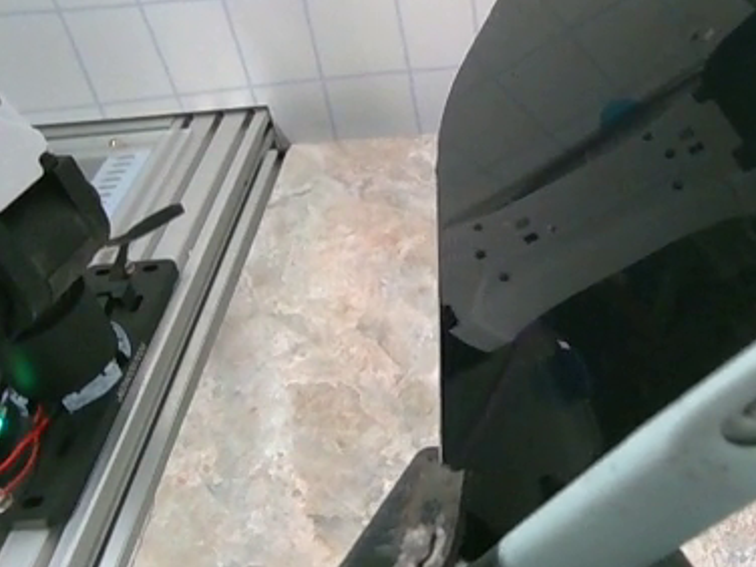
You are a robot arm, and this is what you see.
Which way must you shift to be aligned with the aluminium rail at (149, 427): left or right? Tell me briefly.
Left, no doubt.
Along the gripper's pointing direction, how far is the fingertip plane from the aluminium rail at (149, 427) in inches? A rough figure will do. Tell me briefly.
That'd be 11in.
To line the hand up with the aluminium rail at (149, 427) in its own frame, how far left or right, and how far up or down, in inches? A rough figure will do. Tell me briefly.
Go 8in left and 10in down.
